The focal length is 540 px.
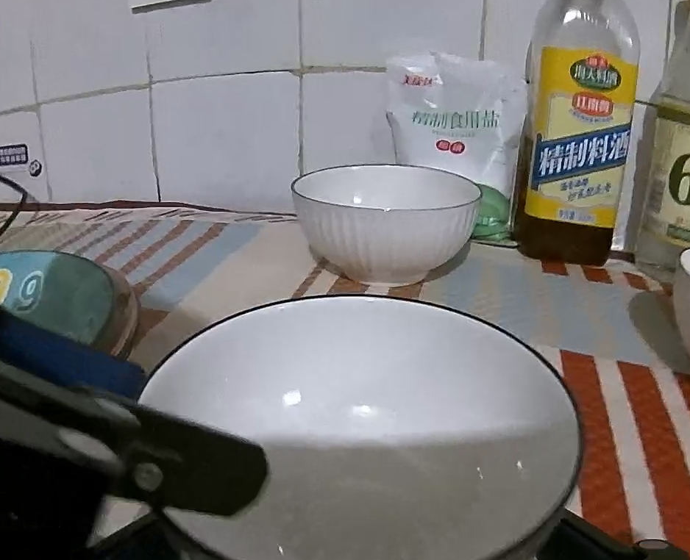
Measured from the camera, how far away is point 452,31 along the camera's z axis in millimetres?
413

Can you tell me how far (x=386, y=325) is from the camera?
0.175 m

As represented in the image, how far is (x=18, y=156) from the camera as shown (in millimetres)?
554

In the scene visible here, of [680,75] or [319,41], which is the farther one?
[319,41]

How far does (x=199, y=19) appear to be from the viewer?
0.453m

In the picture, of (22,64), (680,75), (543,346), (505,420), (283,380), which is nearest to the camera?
(505,420)

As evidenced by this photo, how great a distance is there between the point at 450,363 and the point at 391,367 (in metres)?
0.019

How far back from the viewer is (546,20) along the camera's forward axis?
35.7 centimetres

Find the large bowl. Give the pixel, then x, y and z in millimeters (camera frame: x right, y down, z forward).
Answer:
(365,424), at (7, 46, 171)

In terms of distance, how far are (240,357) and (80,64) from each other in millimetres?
482

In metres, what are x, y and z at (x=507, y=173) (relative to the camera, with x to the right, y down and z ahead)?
(0.124, -0.086, 0.406)

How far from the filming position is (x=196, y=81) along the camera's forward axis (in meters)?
0.479

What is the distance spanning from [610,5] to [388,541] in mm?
382

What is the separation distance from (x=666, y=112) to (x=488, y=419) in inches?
12.70

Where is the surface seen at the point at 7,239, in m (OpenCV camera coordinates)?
(-0.340, -0.056, 0.482)

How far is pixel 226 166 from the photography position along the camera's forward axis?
0.506 meters

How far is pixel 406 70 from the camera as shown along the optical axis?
1.400 feet
